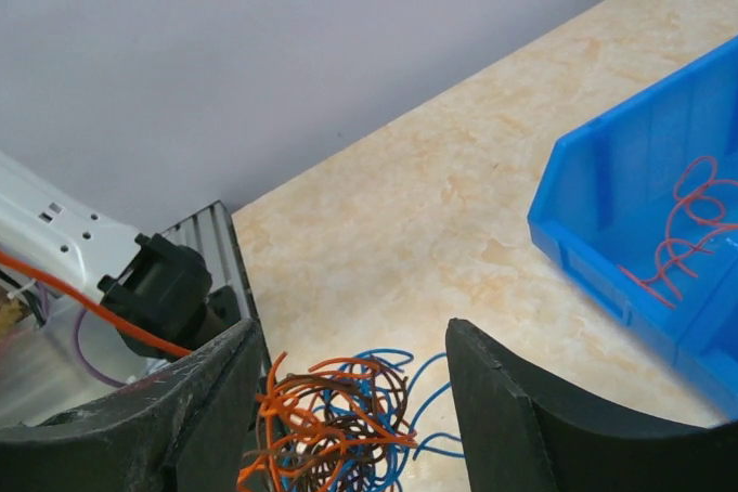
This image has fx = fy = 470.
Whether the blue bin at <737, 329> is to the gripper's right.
yep
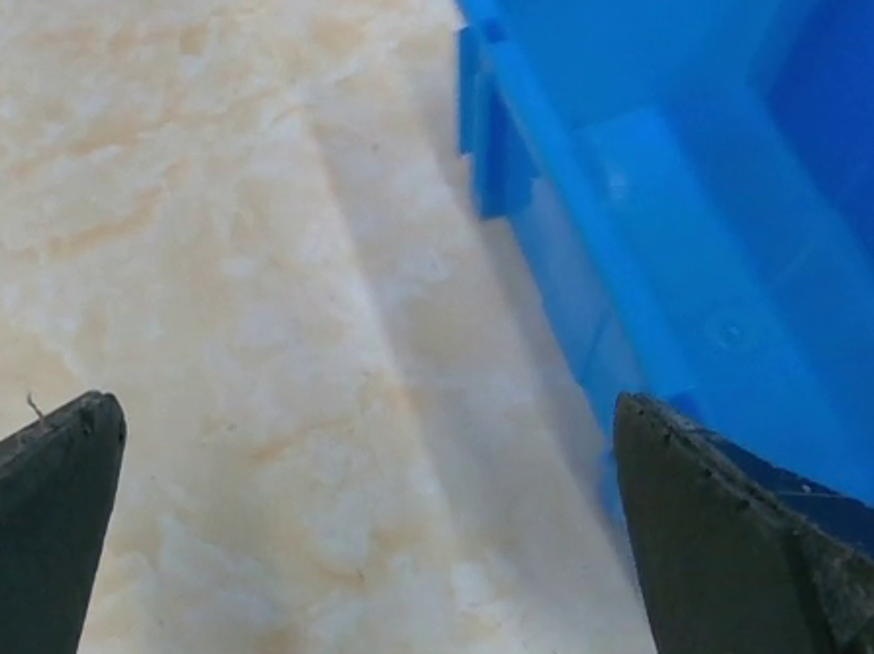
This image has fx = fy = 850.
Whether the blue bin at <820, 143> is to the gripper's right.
yep
